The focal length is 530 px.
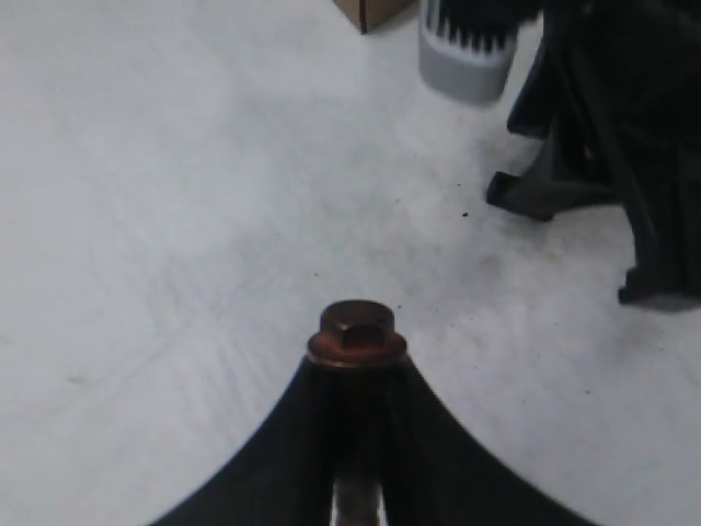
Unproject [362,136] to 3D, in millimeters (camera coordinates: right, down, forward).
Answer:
(11, -61, 303)

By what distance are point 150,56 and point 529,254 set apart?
0.801ft

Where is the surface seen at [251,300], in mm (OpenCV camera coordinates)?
(-48, 30, 280)

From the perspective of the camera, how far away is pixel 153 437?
0.26 m

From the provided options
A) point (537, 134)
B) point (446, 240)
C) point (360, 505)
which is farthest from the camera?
point (446, 240)

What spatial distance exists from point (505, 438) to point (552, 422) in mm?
24

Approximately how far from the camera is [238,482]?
70 mm

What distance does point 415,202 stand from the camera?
29.3 centimetres

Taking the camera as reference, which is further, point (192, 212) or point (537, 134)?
point (192, 212)

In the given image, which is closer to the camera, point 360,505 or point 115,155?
point 360,505

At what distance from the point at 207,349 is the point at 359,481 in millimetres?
184

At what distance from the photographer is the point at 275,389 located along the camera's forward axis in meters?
0.27

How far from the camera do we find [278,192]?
0.30 metres

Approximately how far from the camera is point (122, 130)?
30.7 centimetres

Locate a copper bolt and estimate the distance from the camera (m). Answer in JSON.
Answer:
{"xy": [357, 332], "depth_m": 0.100}

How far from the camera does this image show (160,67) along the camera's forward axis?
0.32m

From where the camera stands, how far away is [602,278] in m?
0.28

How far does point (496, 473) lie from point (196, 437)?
0.22 m
